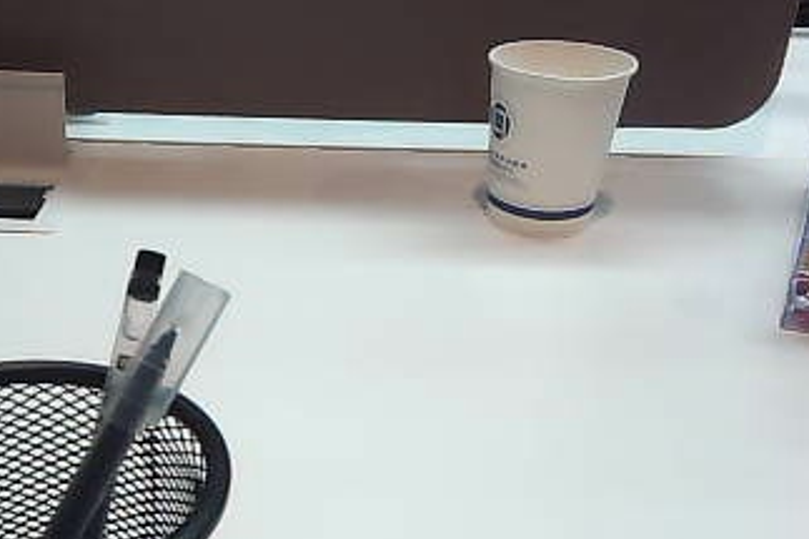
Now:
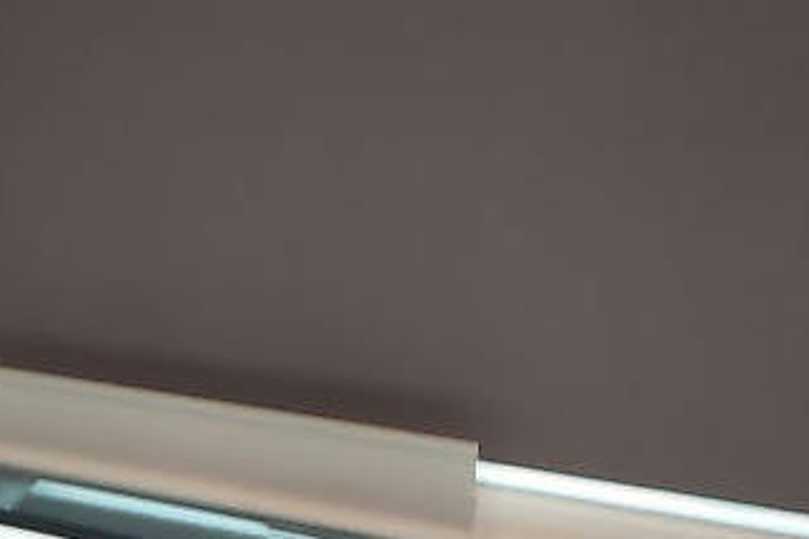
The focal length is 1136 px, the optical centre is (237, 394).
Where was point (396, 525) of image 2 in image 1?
out of view
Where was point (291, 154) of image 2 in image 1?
out of view
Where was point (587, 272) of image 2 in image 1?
out of view
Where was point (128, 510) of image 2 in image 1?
out of view
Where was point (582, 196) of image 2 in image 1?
out of view
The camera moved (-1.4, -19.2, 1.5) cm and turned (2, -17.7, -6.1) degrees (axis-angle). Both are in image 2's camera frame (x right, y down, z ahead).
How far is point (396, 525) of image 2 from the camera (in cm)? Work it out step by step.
Same point in image 1: out of view, so can't triangulate
Estimated depth ≈ 68.1 cm
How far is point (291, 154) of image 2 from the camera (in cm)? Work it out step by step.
Same point in image 1: out of view, so can't triangulate
Estimated depth ≈ 64.9 cm
